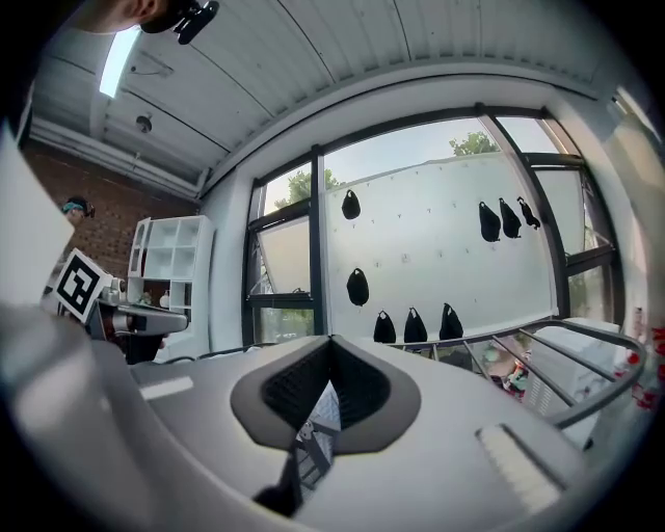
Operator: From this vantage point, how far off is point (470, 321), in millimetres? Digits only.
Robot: 734
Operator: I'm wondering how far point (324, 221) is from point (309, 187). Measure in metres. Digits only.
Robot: 0.470
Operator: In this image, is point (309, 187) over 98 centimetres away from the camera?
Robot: yes
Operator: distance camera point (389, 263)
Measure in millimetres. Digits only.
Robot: 1027
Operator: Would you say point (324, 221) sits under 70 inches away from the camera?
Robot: yes
